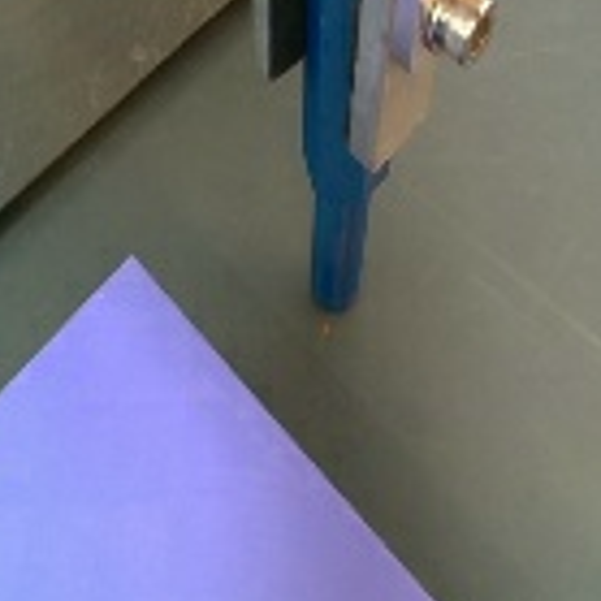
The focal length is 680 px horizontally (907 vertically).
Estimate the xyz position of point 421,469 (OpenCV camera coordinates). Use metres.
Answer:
(0.033, 0.034, 0.187)

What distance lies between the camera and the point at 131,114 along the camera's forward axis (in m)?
0.245

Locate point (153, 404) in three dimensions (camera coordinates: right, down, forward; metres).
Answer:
(-0.029, 0.015, 0.136)

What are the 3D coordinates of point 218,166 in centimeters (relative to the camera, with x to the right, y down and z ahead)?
(-2.9, -3.5, 23.3)

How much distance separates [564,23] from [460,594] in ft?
0.566

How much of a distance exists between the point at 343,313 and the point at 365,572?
9.1 centimetres

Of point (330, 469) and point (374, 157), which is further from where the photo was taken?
point (330, 469)

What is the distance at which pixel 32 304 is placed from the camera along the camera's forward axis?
0.696ft

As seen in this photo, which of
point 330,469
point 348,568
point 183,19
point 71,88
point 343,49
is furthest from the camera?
point 183,19

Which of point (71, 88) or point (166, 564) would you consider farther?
point (71, 88)

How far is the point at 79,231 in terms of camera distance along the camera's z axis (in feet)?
0.733

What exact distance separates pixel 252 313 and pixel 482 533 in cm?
8.0

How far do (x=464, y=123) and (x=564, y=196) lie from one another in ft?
0.128

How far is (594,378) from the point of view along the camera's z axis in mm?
196

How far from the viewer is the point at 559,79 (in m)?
0.246

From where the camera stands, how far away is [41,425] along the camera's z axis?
0.442 feet

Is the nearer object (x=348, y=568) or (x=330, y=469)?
(x=348, y=568)

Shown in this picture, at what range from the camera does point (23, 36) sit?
0.709 ft

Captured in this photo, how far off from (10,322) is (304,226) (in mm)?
95

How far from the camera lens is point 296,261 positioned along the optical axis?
0.216 meters

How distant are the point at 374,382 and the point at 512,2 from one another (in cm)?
14.2

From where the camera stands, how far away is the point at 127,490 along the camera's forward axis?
12.9 cm

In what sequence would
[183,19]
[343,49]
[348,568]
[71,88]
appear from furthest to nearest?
[183,19] > [71,88] > [343,49] > [348,568]
